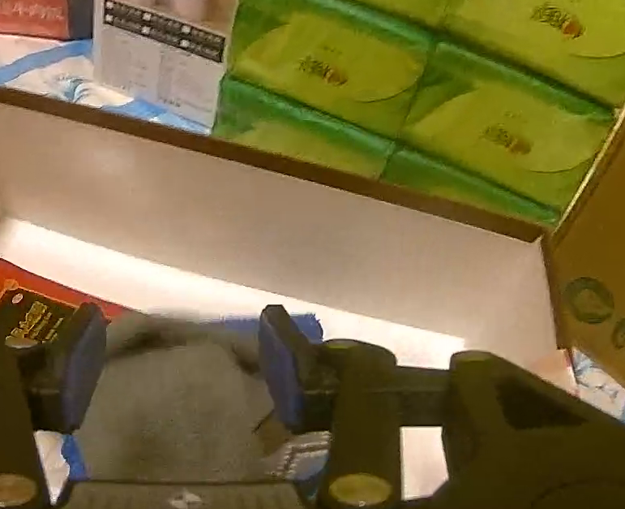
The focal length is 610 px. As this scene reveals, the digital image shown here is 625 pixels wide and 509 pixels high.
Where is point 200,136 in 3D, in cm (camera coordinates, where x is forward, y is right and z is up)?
(31.0, -5.8, 6.2)

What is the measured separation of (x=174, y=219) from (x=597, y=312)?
12.03 inches

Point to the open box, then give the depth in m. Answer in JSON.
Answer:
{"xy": [70, 176], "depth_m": 0.338}

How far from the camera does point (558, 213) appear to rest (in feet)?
1.31

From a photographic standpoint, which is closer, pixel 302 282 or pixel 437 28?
pixel 437 28

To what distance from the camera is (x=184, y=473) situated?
24.9 cm

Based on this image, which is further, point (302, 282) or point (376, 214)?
point (302, 282)

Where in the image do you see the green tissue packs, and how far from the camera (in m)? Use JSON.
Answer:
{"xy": [435, 22], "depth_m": 0.345}

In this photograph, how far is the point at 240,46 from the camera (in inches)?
15.30

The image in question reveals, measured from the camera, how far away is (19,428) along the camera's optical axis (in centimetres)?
7.2

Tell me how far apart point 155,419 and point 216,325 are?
0.213 ft

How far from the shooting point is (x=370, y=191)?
324 millimetres

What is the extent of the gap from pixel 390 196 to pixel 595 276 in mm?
183

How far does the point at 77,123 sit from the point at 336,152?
0.603 ft

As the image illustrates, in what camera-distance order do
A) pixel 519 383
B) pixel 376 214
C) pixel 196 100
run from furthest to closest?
pixel 196 100
pixel 376 214
pixel 519 383

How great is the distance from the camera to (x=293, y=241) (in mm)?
356

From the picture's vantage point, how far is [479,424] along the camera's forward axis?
8.1 cm

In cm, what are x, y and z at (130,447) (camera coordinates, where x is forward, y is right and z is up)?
(24.8, -7.6, -8.7)

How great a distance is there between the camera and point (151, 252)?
0.38 metres
